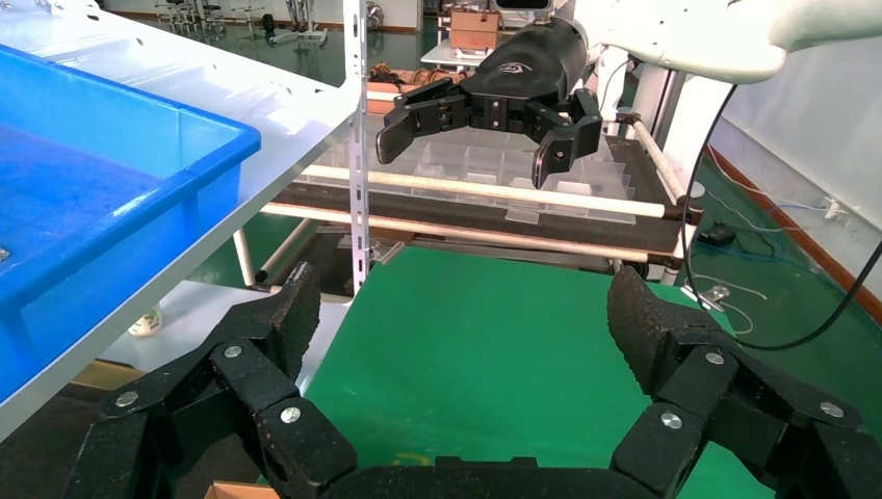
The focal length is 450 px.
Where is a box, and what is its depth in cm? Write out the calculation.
Pixel: (472, 23)
Opposite edges: (450, 30), (498, 30)
Span in the image = 498 - 450 = 48 px
True span: about 28.7 cm
Depth = focal length * true span / span in the image = 450 * 28.7 / 48 = 269.1 cm
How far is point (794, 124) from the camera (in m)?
2.527
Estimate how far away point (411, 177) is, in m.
0.975
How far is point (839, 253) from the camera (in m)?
2.147
